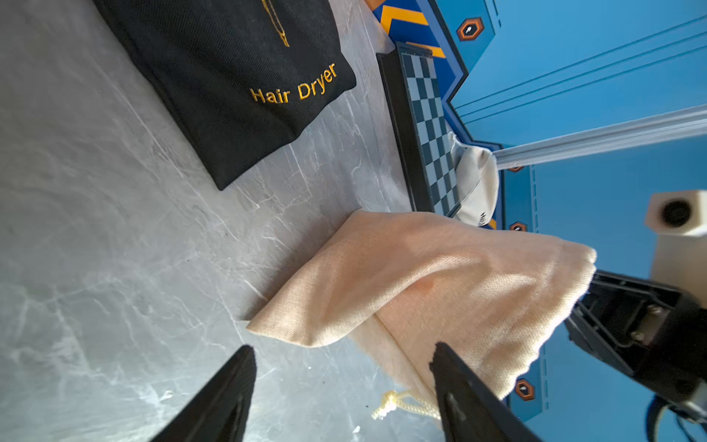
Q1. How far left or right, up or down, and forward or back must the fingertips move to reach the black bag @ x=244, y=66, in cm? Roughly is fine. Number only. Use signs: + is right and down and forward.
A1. [-8, -10, 15]

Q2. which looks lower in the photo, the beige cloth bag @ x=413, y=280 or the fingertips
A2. the fingertips

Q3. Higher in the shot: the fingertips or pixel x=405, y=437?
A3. the fingertips

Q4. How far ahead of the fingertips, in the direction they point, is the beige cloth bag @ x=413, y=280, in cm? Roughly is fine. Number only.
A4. 7

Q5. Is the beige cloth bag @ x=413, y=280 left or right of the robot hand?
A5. right

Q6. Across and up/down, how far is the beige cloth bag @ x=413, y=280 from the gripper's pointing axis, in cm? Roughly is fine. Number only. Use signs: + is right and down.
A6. [5, 3]

